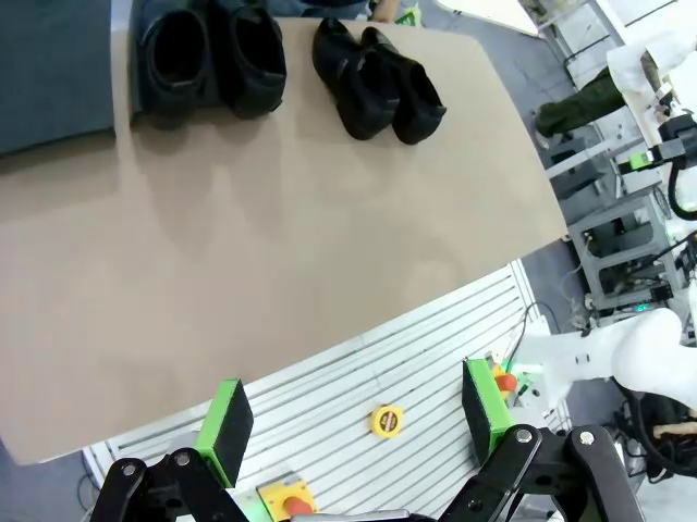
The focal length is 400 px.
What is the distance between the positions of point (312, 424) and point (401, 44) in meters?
0.805

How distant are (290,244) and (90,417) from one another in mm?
359

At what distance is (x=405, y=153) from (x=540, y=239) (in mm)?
392

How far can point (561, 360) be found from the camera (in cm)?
77.1

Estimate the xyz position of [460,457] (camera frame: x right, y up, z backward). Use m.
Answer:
(0.238, -0.413, -0.770)

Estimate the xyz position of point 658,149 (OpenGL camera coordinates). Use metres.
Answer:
(0.485, 0.186, -0.468)

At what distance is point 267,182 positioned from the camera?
562 mm

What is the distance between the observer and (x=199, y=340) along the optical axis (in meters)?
0.469

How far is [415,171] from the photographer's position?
2.300 ft

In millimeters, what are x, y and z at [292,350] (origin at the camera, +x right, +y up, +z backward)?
(-78, -112, -522)

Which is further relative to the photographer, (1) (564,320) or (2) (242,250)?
(1) (564,320)

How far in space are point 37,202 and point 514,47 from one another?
3.712 m

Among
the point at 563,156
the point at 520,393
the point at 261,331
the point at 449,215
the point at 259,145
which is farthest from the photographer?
the point at 563,156

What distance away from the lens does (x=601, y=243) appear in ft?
7.786

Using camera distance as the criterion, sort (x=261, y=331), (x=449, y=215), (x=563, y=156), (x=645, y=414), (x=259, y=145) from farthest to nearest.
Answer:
1. (x=563, y=156)
2. (x=645, y=414)
3. (x=449, y=215)
4. (x=259, y=145)
5. (x=261, y=331)

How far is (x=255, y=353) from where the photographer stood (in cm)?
49.8

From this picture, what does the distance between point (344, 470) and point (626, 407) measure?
9.302ft

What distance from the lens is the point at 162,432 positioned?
535 mm

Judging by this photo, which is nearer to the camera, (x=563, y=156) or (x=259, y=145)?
(x=259, y=145)

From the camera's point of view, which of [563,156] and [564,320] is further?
[563,156]

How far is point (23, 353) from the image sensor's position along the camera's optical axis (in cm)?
35.5

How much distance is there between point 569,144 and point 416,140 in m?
2.490

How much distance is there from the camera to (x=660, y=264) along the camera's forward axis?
204.3 cm
